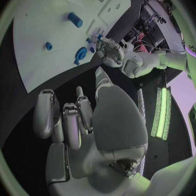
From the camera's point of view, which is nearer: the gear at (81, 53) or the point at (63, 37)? The point at (63, 37).
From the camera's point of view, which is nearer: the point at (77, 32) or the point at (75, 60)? The point at (77, 32).
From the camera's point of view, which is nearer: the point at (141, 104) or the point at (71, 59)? The point at (71, 59).
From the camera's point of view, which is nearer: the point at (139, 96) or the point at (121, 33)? The point at (121, 33).
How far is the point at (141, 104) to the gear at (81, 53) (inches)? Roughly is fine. 91 inches.
